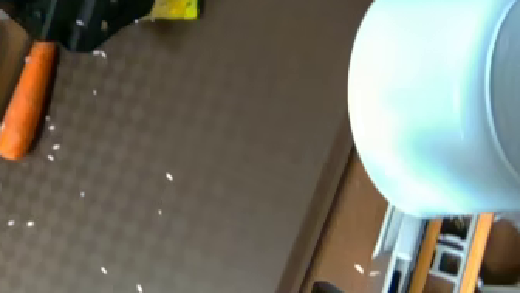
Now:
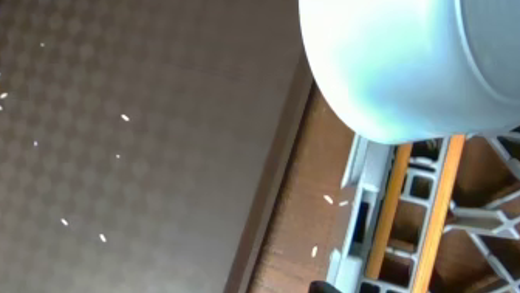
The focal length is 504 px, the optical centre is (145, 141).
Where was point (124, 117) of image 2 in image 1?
[169, 176]
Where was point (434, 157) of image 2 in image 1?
[462, 236]
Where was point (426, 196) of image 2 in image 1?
[454, 272]
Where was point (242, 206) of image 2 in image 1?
[275, 269]
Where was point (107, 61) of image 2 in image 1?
[156, 123]
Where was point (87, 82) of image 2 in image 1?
[136, 141]
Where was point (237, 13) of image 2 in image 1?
[280, 89]
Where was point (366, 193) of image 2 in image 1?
[399, 261]
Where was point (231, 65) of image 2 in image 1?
[272, 136]
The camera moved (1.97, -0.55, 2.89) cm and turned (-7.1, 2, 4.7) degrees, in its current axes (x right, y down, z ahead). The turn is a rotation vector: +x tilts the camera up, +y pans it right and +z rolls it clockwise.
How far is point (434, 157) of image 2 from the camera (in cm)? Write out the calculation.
Same point in image 1: (462, 236)
Lens distortion: small
Corrected for the turn = (462, 236) rotated by (7.1, -2, -4.7) degrees = (438, 147)
Disparity in y = 147 - 157 = -10 px
Pixels from centre = 147 - 141 = 6 px
Depth = (focal length * move down - pixels from centre * move ahead) / disparity = (504 * (-0.55) - 6 * 2.89) / (-10) = (-277.2 - 17.34) / (-10) = -294.54 / (-10) = 29.5 cm
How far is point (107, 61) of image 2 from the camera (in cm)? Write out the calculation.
Same point in image 1: (156, 123)
Lens distortion: small
Corrected for the turn = (156, 123) rotated by (7.1, -2, -4.7) degrees = (134, 60)
Disparity in x = 134 - 107 = 27 px
Pixels from centre = 134 - 145 = -11 px
Depth = (focal length * move right - pixels from centre * move ahead) / disparity = (504 * 1.97 - (-11) * 2.89) / 27 = (992.88 - (-31.79)) / 27 = 1024.67 / 27 = 38.0 cm
